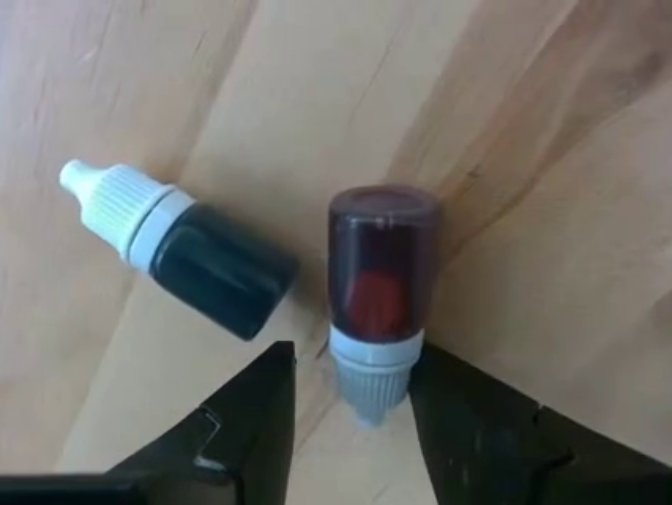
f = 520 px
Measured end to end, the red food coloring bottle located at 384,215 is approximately 0.045 m.
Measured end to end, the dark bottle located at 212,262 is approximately 0.051 m.
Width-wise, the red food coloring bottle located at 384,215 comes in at 0.017 m.
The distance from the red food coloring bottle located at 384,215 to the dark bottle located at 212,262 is 0.033 m.
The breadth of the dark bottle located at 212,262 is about 0.016 m.
